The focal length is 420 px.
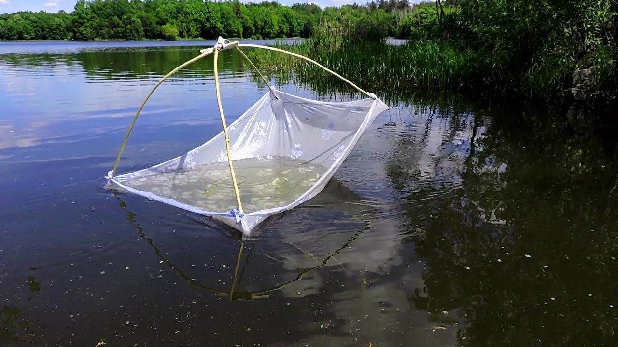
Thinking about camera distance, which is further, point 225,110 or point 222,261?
point 225,110

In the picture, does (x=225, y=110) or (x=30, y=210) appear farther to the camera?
(x=225, y=110)

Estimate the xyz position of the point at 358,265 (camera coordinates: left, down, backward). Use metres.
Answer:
(-0.35, 0.65, -2.97)

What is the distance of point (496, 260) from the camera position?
119 inches

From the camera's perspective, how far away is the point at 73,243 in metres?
3.26

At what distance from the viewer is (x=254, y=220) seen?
133 inches

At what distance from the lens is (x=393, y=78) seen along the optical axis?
1095 centimetres

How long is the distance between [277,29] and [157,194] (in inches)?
2653

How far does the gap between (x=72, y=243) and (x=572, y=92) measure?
356 inches

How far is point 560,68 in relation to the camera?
26.5 feet

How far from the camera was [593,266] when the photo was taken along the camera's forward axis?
115 inches

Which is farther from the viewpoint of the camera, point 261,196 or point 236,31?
point 236,31

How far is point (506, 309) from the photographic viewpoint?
2514 millimetres

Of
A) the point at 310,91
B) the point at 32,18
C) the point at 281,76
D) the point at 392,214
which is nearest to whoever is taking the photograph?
the point at 392,214

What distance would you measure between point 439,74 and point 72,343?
402 inches

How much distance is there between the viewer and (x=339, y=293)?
2.66 m

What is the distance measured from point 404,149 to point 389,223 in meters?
2.33

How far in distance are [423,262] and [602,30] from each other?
7.38m

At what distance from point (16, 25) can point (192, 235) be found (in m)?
66.6

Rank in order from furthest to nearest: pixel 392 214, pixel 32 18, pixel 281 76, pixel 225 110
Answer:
pixel 32 18
pixel 281 76
pixel 225 110
pixel 392 214

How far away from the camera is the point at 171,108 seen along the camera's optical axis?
8.60 metres

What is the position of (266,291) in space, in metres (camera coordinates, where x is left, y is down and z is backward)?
(0.27, 0.75, -2.69)

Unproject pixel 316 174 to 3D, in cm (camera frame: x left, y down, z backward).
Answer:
(-8, 1, -458)
